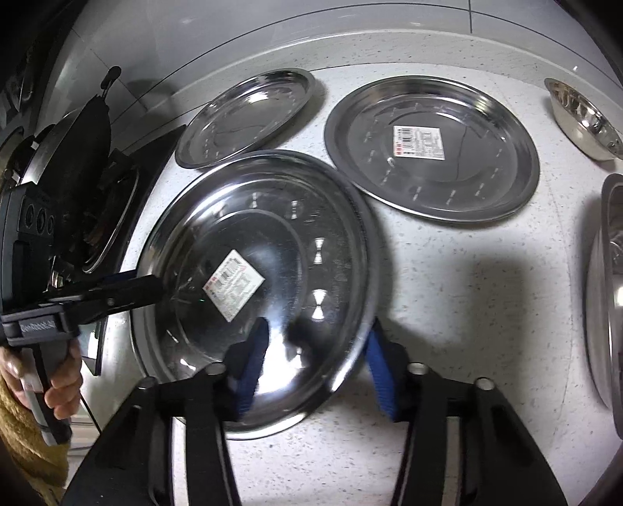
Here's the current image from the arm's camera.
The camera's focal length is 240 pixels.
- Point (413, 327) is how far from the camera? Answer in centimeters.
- 12.2 cm
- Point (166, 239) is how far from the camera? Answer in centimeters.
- 19.3 cm
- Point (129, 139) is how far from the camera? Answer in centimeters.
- 39.2 cm
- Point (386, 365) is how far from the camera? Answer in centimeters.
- 8.0 cm
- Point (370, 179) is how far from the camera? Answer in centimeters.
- 16.4 cm
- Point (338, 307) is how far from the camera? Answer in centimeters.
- 13.8 cm
